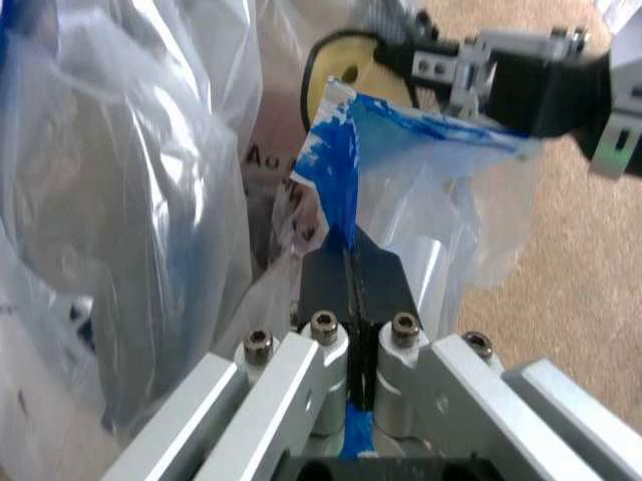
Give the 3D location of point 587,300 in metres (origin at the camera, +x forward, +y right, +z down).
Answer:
(0.512, 0.426, 0.065)

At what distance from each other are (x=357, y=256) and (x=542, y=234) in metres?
0.534

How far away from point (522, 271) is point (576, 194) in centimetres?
17.6

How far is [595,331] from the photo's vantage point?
499 millimetres

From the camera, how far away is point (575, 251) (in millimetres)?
531

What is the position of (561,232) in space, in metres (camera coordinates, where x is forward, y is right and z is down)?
(0.535, 0.403, -0.016)

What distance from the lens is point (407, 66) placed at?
0.215 m

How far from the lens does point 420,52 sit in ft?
0.683

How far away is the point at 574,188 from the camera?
0.565 m

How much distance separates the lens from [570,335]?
0.489 meters

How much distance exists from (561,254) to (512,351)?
6.65 inches

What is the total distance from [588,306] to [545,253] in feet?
0.287

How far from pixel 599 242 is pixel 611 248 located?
0.075 feet

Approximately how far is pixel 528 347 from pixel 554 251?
141mm

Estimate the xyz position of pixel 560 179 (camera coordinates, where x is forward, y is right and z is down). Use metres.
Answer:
(0.564, 0.423, -0.086)

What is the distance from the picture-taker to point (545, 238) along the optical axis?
52.6 centimetres

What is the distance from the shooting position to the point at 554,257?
20.50 inches

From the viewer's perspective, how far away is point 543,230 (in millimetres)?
529
